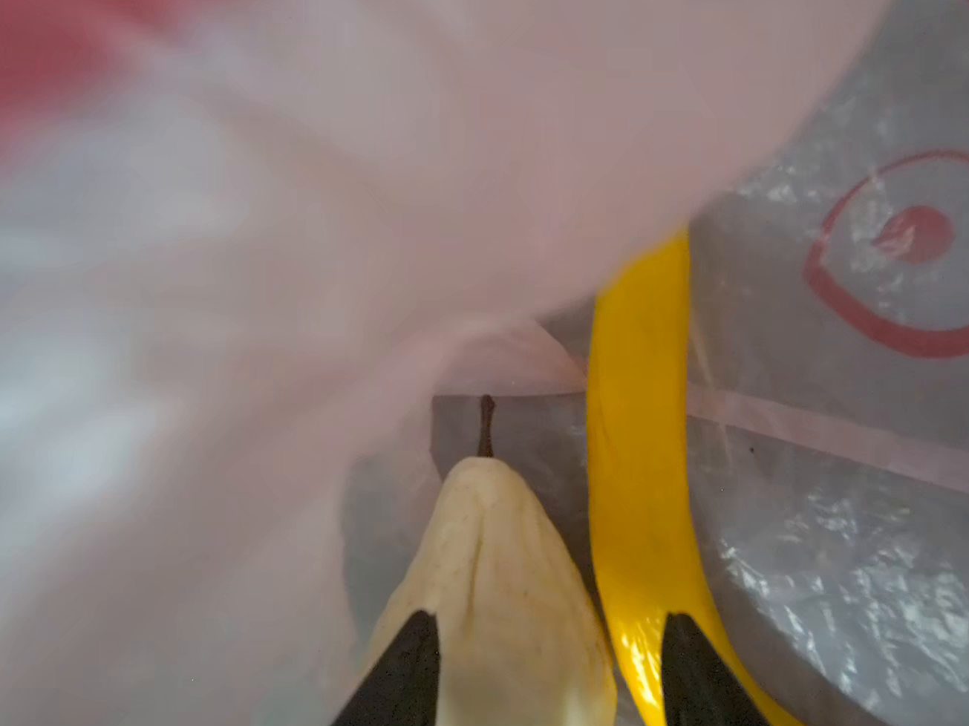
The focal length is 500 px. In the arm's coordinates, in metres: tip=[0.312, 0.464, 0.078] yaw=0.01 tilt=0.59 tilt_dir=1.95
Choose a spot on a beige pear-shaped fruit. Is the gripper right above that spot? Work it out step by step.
Beige pear-shaped fruit: pixel (525, 672)
Spot straight below the gripper: (592, 572)
Gap right in the image ≈ -0.009 m
Gap up in the image ≈ -0.013 m
Image right, in the arm's axes = (cos(yaw), sin(yaw)) = (cos(0.01), sin(0.01)) = (1.000, 0.010)
Image up, in the arm's axes = (-sin(yaw), cos(yaw)) = (-0.010, 1.000)
Move = gap right × image right + gap up × image up = -0.009 × (1.000, 0.010) + (-0.013) × (-0.010, 1.000) = (-0.009, -0.013) m
Goal = tip + move = (0.312, 0.464) + (-0.009, -0.013) = (0.303, 0.451) m
Length of the move = √((-0.009)² + (-0.013)²) = 0.016 m
Lined up (within 0.02 m)? 0.016 < 0.02, so yes
